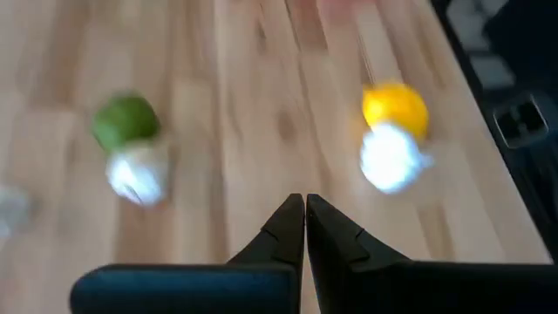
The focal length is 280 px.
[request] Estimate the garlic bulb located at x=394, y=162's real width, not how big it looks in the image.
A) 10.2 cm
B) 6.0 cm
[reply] B)
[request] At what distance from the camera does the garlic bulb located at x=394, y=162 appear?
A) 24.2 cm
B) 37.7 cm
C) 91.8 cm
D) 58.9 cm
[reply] A)
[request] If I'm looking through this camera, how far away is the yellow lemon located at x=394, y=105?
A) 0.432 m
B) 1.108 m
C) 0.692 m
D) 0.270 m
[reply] D)
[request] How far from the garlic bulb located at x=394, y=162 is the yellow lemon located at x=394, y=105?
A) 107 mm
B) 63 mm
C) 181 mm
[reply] B)
